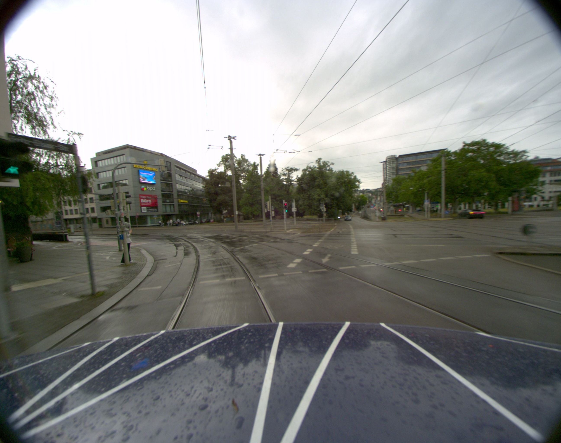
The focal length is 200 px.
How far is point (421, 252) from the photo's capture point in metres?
8.30

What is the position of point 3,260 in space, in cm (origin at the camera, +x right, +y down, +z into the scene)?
(-694, 91, 492)

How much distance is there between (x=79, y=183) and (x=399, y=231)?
1963 centimetres

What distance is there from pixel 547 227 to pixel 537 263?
17617 millimetres

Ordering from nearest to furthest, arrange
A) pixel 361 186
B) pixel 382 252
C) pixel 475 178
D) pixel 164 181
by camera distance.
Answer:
pixel 382 252 → pixel 475 178 → pixel 164 181 → pixel 361 186

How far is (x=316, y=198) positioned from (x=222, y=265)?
36.5m

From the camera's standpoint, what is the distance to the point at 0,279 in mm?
4844

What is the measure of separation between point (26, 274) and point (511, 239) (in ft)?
73.6

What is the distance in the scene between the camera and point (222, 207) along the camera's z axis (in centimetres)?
4781

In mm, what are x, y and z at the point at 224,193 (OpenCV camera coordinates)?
(-15002, -7860, 51988)

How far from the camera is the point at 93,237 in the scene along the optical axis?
27151 millimetres

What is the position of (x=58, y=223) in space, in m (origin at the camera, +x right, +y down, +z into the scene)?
(-75.14, -0.11, 66.26)

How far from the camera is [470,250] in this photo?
8363 millimetres

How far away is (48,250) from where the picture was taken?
15056 mm

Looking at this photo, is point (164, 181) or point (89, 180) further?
point (164, 181)

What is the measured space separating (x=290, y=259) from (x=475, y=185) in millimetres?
44603

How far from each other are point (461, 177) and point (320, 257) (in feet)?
149

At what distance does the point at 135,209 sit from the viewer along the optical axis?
47677 millimetres

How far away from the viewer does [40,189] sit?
18163mm

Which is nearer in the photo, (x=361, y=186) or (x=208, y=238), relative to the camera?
(x=208, y=238)

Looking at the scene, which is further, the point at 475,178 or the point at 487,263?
the point at 475,178

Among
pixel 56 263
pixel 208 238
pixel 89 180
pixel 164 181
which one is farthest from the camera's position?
pixel 164 181

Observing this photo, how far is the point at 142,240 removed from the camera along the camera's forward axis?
1907cm
